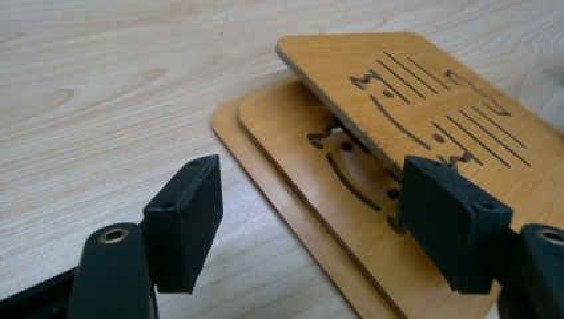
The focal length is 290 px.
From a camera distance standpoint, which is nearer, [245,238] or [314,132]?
[245,238]

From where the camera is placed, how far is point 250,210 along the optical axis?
13.0 centimetres

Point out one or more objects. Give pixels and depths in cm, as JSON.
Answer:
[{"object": "top board", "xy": [426, 100], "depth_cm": 16.0}]

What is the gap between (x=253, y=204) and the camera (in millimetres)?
131

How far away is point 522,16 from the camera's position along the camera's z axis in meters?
0.268

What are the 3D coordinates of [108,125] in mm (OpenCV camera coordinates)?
(-88, -17, 146)

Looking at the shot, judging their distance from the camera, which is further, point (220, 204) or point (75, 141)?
point (75, 141)

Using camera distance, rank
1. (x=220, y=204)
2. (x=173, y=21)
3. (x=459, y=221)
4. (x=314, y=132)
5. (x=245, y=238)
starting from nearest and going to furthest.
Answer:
(x=459, y=221)
(x=220, y=204)
(x=245, y=238)
(x=314, y=132)
(x=173, y=21)

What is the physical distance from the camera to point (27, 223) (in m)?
0.115

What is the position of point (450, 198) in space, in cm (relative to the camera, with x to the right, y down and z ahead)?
(4.3, 1.0, 7.2)

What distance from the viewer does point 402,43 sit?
19.4cm

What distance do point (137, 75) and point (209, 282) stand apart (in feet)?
0.414

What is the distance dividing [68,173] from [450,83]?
215mm

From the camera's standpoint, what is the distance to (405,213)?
0.306 ft

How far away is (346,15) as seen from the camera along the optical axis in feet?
0.761

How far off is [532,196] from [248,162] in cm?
12.6

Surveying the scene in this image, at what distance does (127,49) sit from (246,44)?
76 millimetres

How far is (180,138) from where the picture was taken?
0.146m
